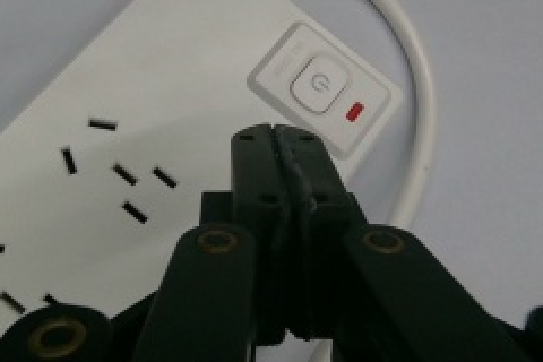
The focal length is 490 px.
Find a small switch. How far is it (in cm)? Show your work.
Location: (322, 82)
Edge pixels: (304, 71), (336, 96)
Size in the image = √((336 - 304)² + (96 - 71)²) = 41 px
Real size ≈ 1.2 cm
Distance from the camera = focal length × real size / size in the image = 490 × 1.2 / 41 = 14.3 cm
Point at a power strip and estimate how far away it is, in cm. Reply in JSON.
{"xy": [55, 225], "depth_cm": 13.3}
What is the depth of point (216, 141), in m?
0.144
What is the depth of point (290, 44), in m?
0.153
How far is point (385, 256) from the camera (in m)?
0.072
